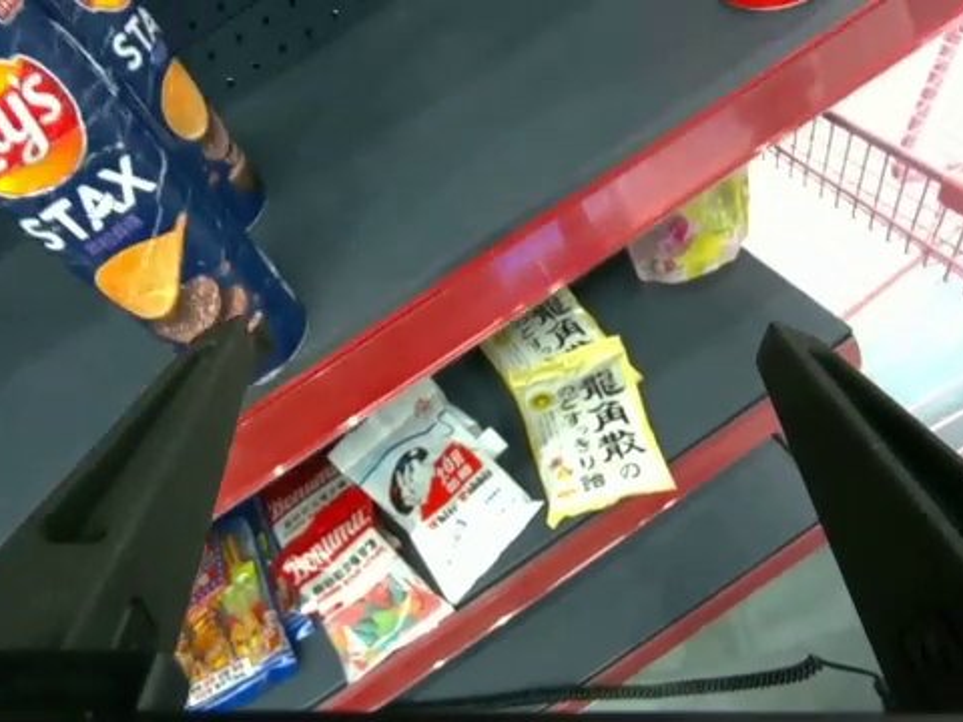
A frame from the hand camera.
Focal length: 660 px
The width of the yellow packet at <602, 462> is 122 millimeters.
